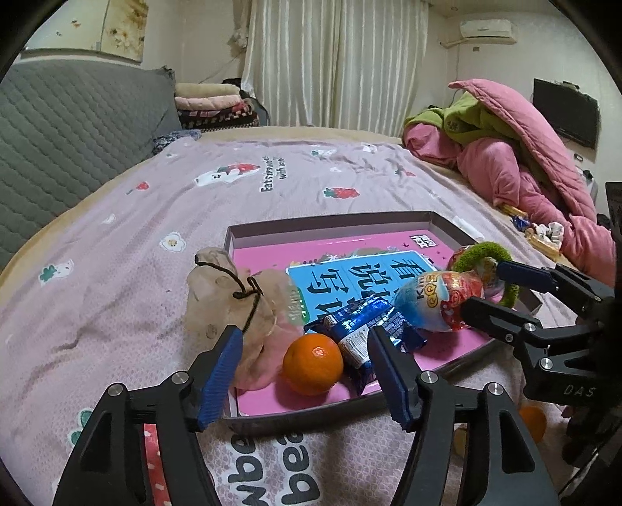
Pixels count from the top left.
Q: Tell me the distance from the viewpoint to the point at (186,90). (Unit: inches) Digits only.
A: 48.0
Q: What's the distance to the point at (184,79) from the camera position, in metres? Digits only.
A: 1.699
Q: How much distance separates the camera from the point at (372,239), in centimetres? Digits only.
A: 30.8
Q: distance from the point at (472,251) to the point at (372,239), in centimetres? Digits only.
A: 14.4
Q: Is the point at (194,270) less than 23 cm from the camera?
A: Yes.
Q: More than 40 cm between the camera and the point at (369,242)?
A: No.
